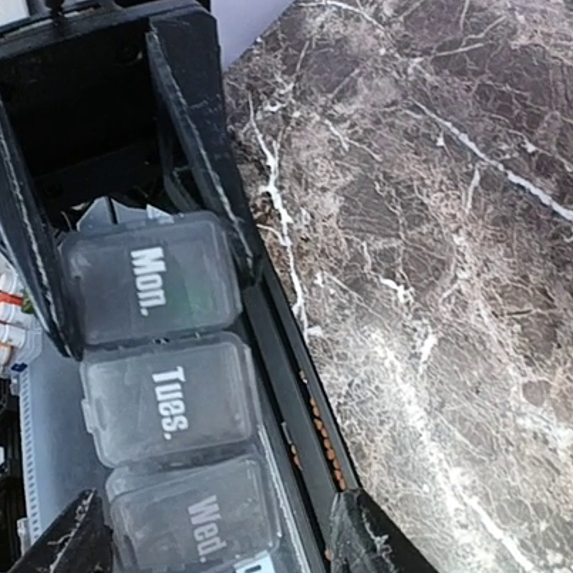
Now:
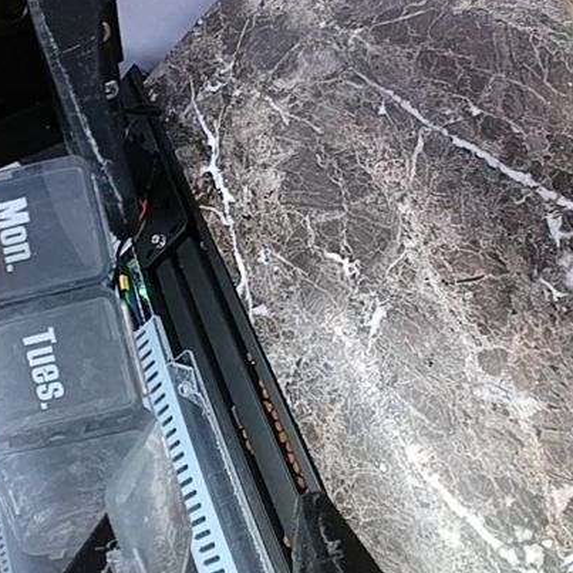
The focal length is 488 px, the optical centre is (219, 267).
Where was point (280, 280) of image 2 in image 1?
[336, 303]
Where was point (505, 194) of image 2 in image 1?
[556, 231]
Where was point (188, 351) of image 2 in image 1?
hidden
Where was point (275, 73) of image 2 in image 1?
[334, 97]
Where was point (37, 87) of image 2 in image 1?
[135, 123]
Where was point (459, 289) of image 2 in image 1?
[508, 321]
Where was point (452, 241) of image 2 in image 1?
[504, 274]
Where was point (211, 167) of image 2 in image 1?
[269, 187]
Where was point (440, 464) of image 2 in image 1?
[480, 487]
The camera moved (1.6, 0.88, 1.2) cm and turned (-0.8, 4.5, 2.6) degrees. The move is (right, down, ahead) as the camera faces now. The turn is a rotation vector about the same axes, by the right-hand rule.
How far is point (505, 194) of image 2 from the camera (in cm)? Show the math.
In image 1: (556, 231)
Lens distortion: too large to triangulate
Depth by eye ~ 25.1 cm
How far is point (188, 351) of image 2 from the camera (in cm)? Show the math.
In image 1: hidden, so can't triangulate
Depth by eye ~ 38.9 cm
